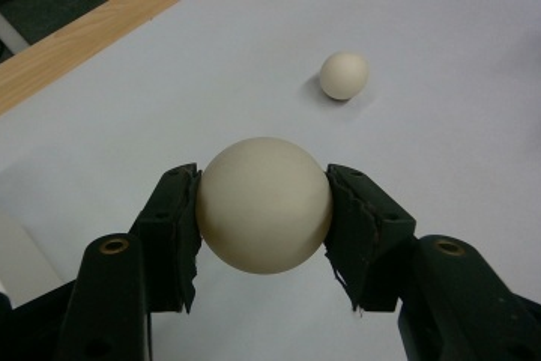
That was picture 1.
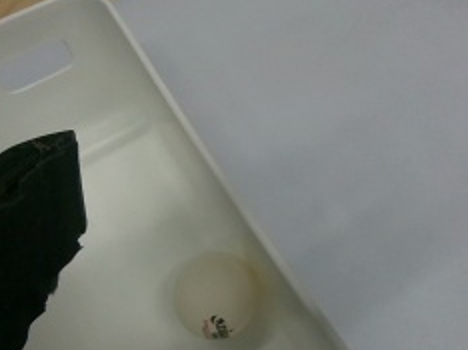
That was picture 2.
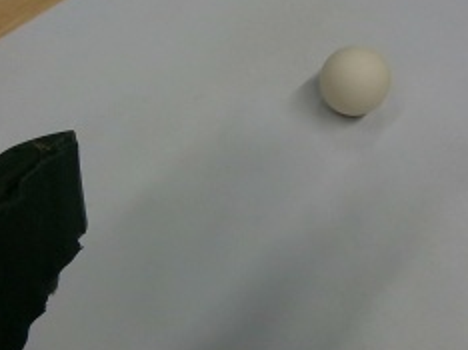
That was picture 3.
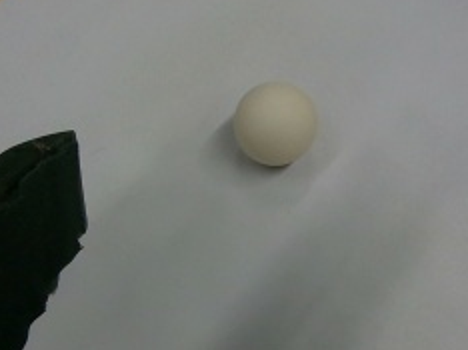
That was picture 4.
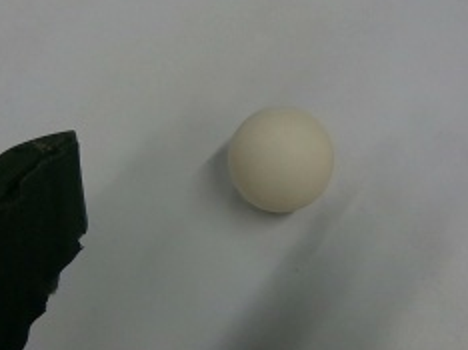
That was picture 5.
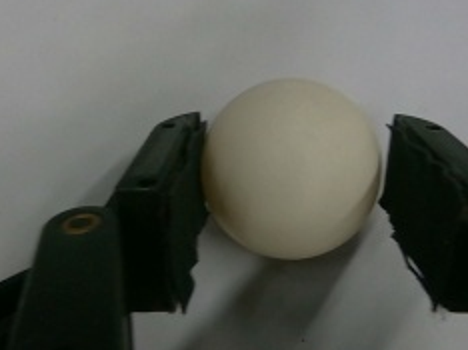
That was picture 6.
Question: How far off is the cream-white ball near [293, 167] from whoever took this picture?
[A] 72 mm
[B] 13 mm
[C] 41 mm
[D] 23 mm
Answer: A

